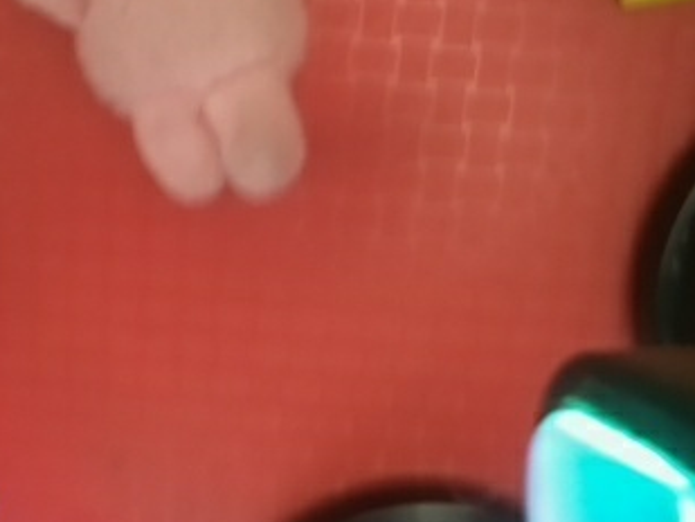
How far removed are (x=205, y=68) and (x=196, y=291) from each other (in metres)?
0.059

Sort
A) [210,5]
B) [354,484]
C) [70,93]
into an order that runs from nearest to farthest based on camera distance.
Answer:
[210,5] < [70,93] < [354,484]

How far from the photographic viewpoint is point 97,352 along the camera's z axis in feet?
0.535

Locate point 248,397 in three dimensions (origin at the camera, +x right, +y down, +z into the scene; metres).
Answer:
(-0.022, 0.031, 0.169)

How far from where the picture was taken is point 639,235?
166 millimetres

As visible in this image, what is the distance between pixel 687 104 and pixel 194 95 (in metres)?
0.105

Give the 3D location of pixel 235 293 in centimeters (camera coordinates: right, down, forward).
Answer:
(-2.4, 0.7, 16.2)

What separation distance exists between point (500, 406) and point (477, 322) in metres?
0.021

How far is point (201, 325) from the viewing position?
16.3cm

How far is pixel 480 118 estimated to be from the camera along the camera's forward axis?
15.7 cm

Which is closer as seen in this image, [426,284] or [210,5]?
[210,5]

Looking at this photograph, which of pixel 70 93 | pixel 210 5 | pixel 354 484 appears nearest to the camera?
pixel 210 5

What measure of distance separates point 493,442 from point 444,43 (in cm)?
9.0

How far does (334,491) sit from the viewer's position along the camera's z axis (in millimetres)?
176

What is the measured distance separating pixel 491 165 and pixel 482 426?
6.0 cm

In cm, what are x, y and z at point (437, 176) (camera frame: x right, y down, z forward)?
(1.9, -1.8, 15.9)

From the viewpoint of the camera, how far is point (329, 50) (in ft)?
0.493

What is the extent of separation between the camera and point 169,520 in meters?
0.175

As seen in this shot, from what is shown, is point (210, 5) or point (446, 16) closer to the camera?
point (210, 5)

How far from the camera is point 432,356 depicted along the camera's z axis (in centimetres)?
17.0

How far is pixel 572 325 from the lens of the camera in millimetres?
171

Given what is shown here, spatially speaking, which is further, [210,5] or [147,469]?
[147,469]

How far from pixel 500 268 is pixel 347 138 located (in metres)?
0.044
